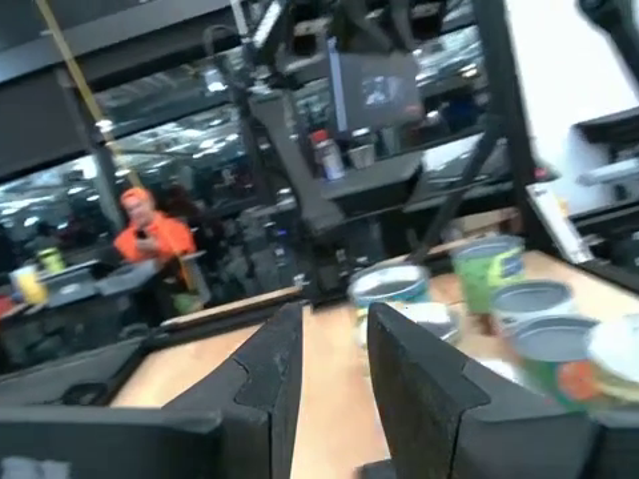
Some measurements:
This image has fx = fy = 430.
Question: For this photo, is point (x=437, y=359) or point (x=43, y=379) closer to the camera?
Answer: point (x=437, y=359)

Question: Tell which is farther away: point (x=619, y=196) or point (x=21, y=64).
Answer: point (x=21, y=64)

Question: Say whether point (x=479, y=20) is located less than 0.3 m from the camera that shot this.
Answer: No.

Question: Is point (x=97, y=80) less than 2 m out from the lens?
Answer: No.

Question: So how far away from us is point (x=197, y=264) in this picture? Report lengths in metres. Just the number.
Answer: 3.31

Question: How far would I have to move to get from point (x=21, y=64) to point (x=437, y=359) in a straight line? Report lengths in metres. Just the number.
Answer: 3.58

